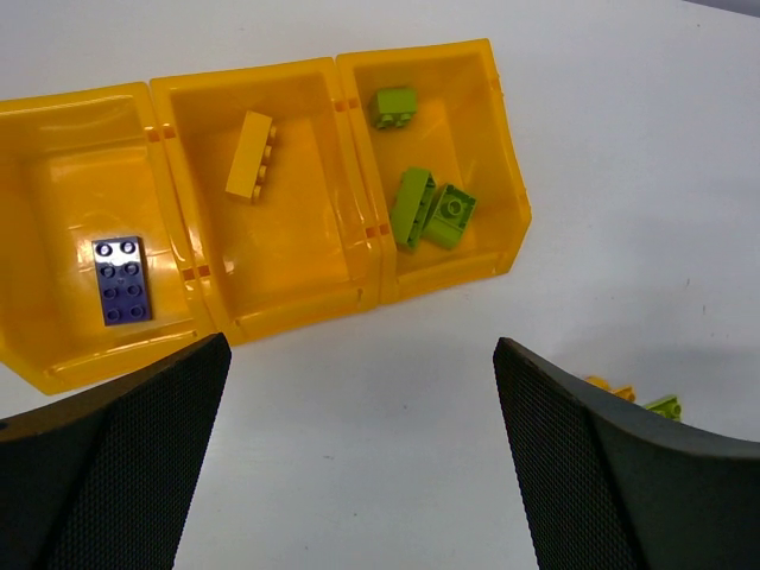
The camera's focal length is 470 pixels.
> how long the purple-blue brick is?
Best guess, 6.4 centimeters.
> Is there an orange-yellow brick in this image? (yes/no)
yes
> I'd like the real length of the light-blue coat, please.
I can't answer that: there isn't a light-blue coat in the photo.
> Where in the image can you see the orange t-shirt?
The camera can't see the orange t-shirt from here.
